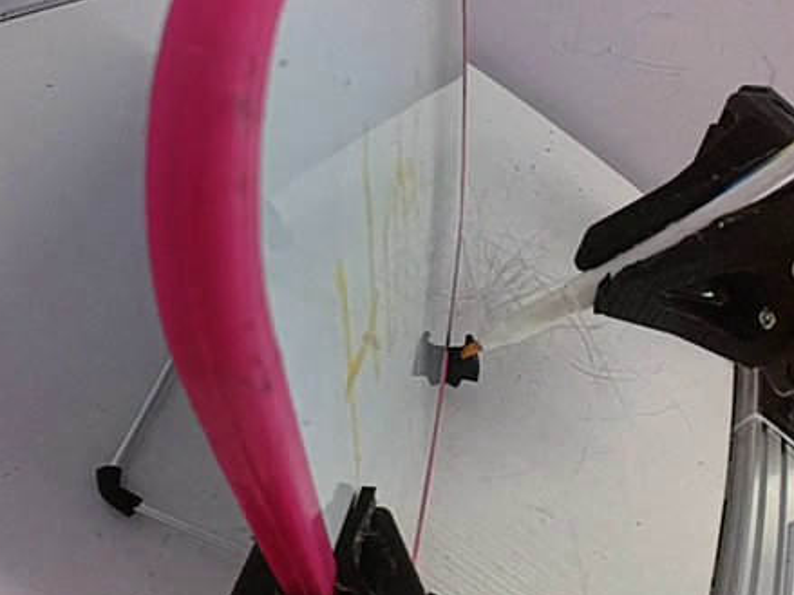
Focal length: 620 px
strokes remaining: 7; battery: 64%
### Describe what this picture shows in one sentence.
A curved pink strip and a clear, yellow-streaked sheet fill the foreground, while a black gripper on the right holds a pale stick with an orange tip in front of a scuffed white surface.

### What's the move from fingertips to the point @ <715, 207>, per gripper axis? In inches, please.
4.3 in right, 0.9 in up, 3.1 in forward

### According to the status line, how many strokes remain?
7 strokes

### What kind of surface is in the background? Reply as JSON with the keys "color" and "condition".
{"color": "white", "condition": "scuffed and scratched"}

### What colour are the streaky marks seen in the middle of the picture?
Yellow

